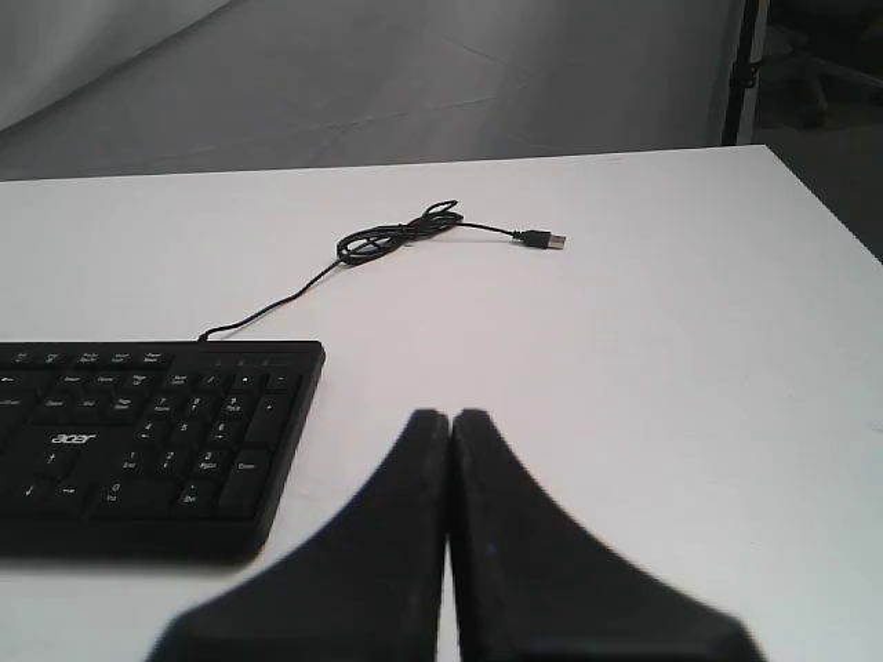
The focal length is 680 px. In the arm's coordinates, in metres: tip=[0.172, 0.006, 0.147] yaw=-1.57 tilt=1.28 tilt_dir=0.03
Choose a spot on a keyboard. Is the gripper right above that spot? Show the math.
Keyboard: pixel (140, 435)
Spot straight below the gripper: below the picture
Offset right in the picture ≈ -0.152 m
Offset up in the picture ≈ 0.145 m
Picture right, in the arm's axes = (cos(yaw), sin(yaw)) = (cos(-1.57), sin(-1.57)) = (0.001, -1.000)
Picture up, in the arm's axes = (-sin(yaw), cos(yaw)) = (1.000, 0.001)
Move = offset right · picture right + offset up · picture up = -0.152 · (0.001, -1.000) + 0.145 · (1.000, 0.001) = (0.145, 0.152) m
New position = tip + move = (0.172, 0.006) + (0.145, 0.152) = (0.317, 0.158) m
Length of the move = √(0.145² + 0.152²) = 0.210 m
Lined up (within 0.02 m)? 0.210 ≥ 0.02, so no
